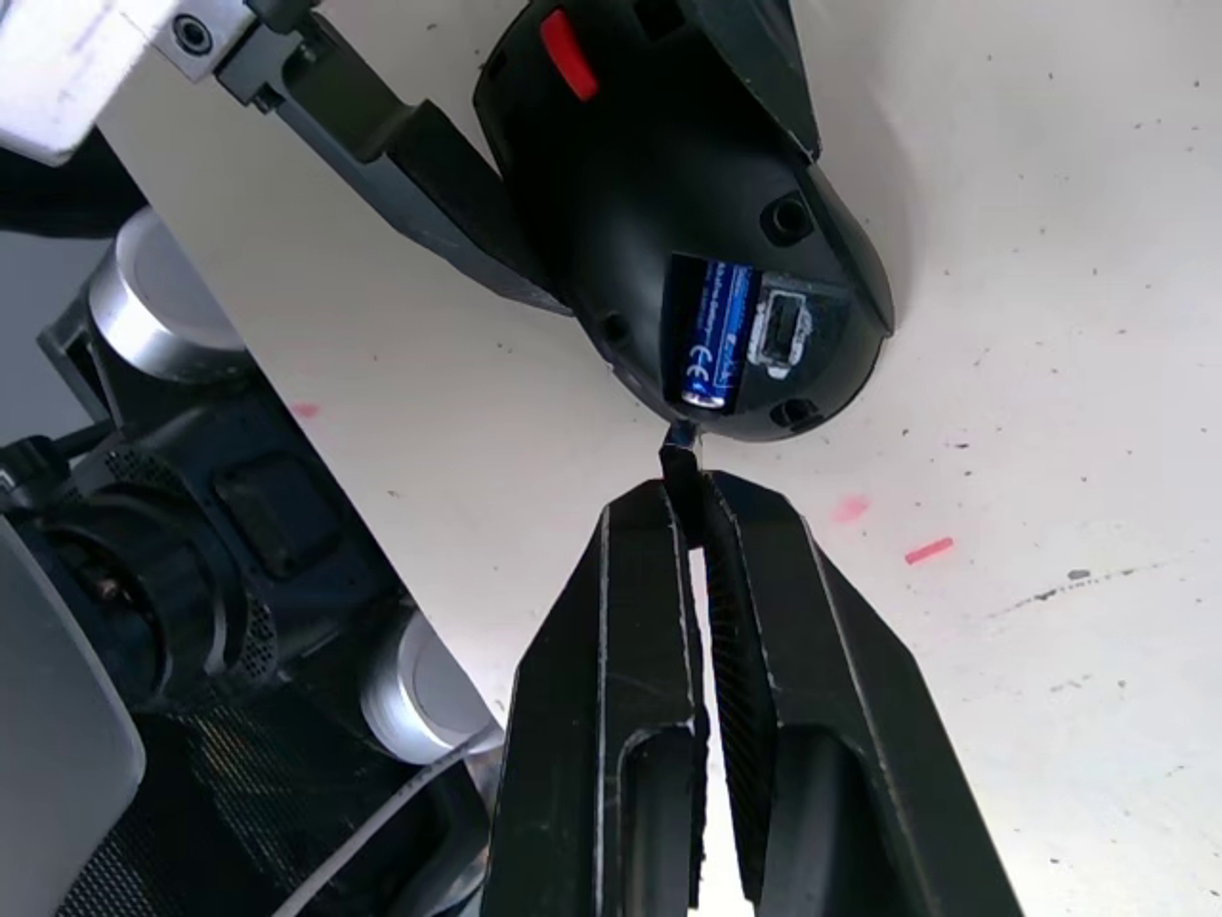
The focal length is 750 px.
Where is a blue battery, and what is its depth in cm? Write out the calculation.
Pixel: (715, 354)
Edge pixels: (707, 408), (727, 263)
Span in the image = √((727 - 707)² + (408 - 263)²) = 146 px
Real span ≈ 3.2 cm
Distance from the camera = focal length · real span / span in the image = 750 · 3.2 / 146 = 16.4 cm
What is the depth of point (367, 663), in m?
0.380
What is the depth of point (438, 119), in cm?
15.2
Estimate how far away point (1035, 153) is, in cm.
14.6
